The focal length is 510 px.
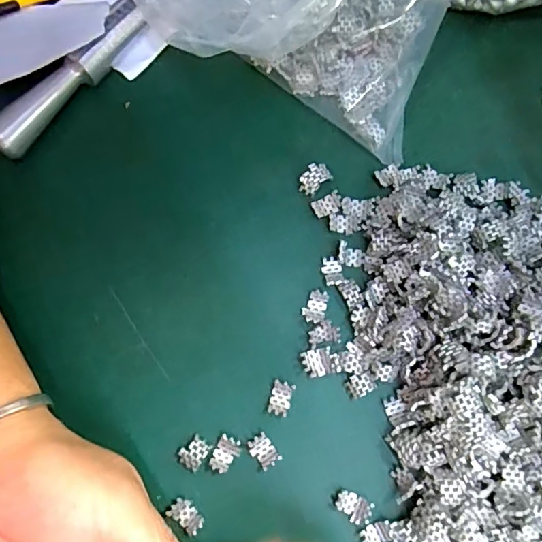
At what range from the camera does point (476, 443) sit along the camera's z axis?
241 mm

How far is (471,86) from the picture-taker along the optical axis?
303mm

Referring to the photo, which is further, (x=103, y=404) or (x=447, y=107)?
(x=447, y=107)

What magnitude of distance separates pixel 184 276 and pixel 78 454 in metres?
0.104

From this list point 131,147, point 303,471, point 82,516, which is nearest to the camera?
point 82,516

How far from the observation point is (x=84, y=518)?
0.194 metres

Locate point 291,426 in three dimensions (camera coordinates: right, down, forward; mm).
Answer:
(10, 79, 259)

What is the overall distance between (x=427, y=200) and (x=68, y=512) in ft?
0.717

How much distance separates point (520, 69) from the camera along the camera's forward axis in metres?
0.312

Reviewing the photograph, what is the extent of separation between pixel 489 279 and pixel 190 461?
6.80 inches

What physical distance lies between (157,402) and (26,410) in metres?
0.065

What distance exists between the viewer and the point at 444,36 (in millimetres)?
301

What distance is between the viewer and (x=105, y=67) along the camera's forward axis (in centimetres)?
28.4

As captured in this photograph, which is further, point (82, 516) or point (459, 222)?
point (459, 222)

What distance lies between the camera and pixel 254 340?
267 mm

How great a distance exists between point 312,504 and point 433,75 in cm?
24.4

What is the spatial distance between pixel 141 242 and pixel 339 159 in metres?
0.120

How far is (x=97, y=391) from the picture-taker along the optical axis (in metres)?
0.258

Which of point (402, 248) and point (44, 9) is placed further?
point (44, 9)

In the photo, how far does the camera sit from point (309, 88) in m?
0.288

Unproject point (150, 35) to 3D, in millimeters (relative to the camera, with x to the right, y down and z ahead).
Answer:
(-68, -134, 290)

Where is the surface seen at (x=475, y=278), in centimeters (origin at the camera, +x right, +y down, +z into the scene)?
(10.1, 0.4, 25.1)

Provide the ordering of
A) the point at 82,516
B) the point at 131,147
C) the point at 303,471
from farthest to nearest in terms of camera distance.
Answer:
the point at 131,147 → the point at 303,471 → the point at 82,516
